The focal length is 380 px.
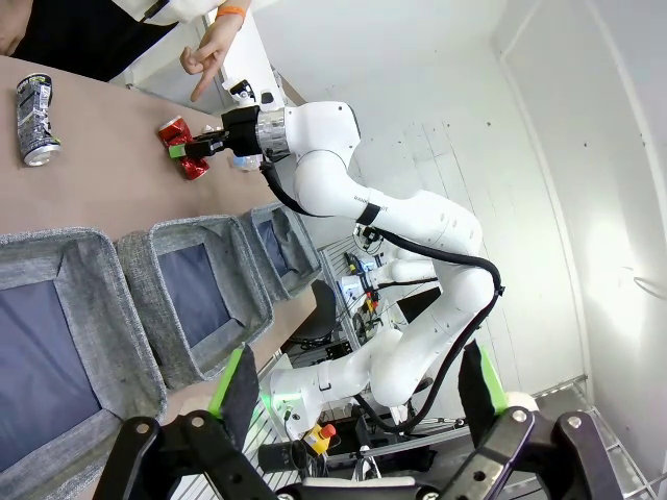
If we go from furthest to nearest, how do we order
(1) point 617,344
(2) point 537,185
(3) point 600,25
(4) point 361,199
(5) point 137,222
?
(2) point 537,185 > (1) point 617,344 > (3) point 600,25 > (4) point 361,199 > (5) point 137,222

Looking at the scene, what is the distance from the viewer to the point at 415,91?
3326 millimetres

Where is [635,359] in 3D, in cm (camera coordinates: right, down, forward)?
(231.1, 80.7, 220.6)

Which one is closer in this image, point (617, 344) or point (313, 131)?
point (313, 131)

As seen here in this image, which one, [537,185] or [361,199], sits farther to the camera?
[537,185]

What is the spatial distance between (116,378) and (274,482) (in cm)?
66.2

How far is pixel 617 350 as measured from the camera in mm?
2530

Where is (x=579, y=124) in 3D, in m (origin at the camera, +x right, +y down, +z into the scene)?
(1.755, -0.955, 2.232)

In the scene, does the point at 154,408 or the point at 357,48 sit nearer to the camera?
the point at 154,408

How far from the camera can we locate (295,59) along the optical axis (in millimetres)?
2847

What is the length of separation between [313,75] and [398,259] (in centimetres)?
205.6

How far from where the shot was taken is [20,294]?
0.29 m

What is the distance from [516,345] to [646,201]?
2242 mm

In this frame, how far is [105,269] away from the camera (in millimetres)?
359

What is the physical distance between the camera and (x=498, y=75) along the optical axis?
3.14m

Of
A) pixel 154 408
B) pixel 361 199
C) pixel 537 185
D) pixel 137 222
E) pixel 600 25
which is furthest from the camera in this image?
pixel 537 185

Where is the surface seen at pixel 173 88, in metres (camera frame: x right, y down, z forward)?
(-1.053, -1.078, 2.103)

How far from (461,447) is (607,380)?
1.62 meters

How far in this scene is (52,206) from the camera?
372mm

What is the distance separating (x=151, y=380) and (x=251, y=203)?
2.168 feet

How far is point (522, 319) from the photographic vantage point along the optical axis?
3500 millimetres

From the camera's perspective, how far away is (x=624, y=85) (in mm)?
1528

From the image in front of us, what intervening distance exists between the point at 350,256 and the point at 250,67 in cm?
151.7
